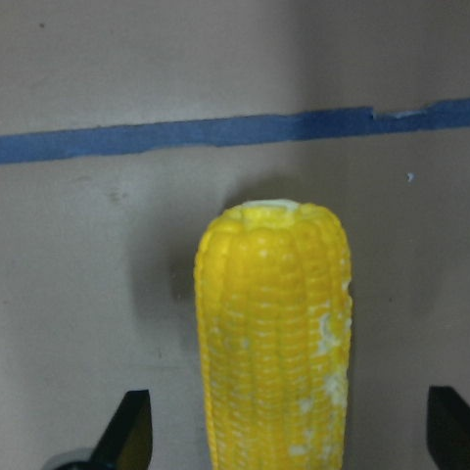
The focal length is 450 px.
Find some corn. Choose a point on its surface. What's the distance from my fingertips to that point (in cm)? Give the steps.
Where the fingertips would meet: at (285, 399), depth ≈ 16.0 cm
Corn: at (274, 303), depth ≈ 13.0 cm
Ahead = object depth - fingertip depth = 13.0 - 16.0 = -3.0 cm
Right of the fingertips ≈ -0.5 cm
Down from the fingertips ≈ -3.9 cm
Distance = sqrt(ahead^2 + right^2 + down^2) = sqrt((-3.0)^2 + (-0.5)^2 + (-3.9)^2) = 4.9 cm
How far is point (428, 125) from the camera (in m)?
0.162
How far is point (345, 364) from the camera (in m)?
0.148
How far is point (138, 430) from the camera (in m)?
0.131
